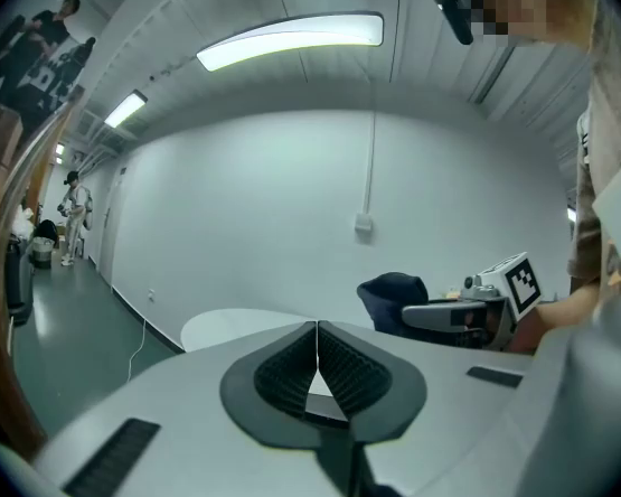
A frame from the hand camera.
- Please tell me the depth of the surface at [351, 207] as seen from the camera. No need to be exact.
- 941 mm.
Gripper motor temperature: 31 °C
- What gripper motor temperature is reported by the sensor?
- 31 °C
- What's the distance to the cloth seen at [394, 294] from the camera position? No need to be exact.
- 199 mm.
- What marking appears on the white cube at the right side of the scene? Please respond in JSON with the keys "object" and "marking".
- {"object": "white cube", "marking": "black-and-white square fiducial pattern"}
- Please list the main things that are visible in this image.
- Gripper, table, wall, ceiling lights, people, marked cube, dark blue fabric
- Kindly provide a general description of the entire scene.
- A dark gripper extends over a pale table in a room with a plain wall and bright ceiling lights. To the right are a dark blue fabric item, a device bearing a white cube, and part of a person close to the camera. On the left, a corridor with a green floor leads to a person standing in the background.
